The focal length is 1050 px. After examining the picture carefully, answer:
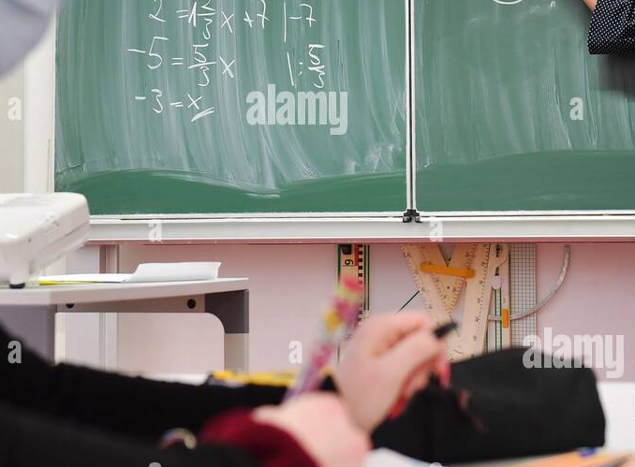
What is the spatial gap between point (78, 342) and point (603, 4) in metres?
1.91

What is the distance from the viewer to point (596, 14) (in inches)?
105

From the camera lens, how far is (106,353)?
3.37 meters

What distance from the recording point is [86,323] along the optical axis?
3383mm

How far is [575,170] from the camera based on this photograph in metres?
2.75

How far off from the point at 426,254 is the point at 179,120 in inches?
32.8

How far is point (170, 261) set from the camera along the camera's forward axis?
336cm

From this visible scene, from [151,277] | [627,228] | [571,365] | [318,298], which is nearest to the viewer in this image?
[571,365]

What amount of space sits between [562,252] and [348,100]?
79cm

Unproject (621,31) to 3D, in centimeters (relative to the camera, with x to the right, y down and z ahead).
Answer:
(77, -51, 264)

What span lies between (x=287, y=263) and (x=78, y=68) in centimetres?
87

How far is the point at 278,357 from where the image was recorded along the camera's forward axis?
331 centimetres

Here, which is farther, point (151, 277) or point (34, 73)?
point (34, 73)

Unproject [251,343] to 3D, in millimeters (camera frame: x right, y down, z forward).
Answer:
(-208, 346, 3333)

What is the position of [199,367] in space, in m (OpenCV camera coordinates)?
(-0.38, 0.43, 3.40)

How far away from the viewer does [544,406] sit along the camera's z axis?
2.41 feet

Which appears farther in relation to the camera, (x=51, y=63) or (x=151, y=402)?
(x=51, y=63)

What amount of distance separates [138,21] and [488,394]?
8.19 ft

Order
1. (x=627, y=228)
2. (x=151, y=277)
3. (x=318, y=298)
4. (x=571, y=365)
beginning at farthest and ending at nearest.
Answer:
(x=318, y=298), (x=627, y=228), (x=151, y=277), (x=571, y=365)

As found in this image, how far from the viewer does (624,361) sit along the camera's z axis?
122 inches

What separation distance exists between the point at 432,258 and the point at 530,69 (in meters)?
0.67

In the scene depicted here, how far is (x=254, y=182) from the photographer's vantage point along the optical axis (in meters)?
2.95

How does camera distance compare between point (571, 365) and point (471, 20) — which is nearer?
point (571, 365)
